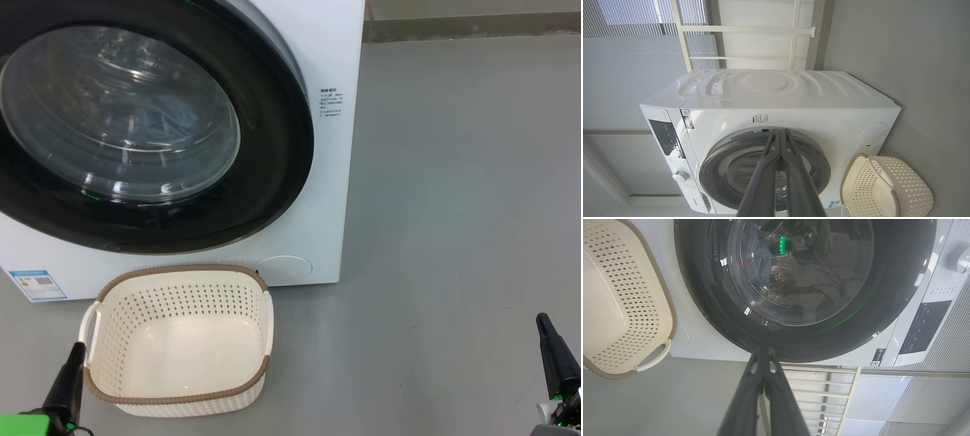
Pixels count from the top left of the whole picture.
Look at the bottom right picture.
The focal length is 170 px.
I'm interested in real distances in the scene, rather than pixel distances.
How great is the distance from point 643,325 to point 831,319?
486 millimetres

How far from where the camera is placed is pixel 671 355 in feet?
1.792

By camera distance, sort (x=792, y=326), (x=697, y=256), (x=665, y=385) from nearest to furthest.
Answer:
(x=697, y=256), (x=792, y=326), (x=665, y=385)

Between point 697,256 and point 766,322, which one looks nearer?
point 697,256

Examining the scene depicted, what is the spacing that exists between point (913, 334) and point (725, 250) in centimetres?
45.8

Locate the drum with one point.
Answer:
(778, 277)

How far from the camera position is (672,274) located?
37.9 centimetres

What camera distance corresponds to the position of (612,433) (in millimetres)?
368

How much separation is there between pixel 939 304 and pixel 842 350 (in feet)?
0.689

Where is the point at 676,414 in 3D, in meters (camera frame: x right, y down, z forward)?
(-0.377, 0.333, 0.600)

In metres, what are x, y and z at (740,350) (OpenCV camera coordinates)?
(-0.109, 0.071, 0.493)

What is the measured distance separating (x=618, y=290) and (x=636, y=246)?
0.455 ft

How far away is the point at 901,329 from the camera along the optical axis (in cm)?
37.0

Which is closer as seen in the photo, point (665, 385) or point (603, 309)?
point (603, 309)

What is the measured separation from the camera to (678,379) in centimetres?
61.7

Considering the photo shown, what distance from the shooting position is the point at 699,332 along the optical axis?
47.1cm

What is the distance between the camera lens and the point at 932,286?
0.305m

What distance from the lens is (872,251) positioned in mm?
309
